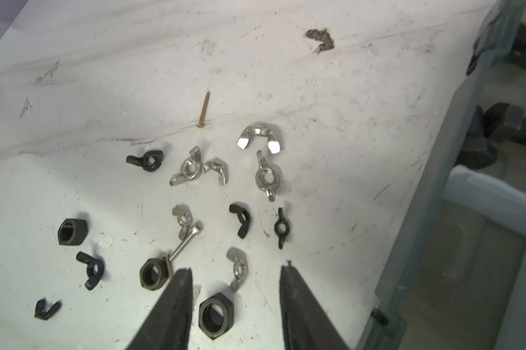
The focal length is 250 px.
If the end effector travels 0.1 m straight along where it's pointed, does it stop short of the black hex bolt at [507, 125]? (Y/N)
N
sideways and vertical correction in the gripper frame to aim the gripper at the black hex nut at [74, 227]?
left by 0.151 m / down by 0.093 m
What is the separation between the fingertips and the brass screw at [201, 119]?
0.173 m
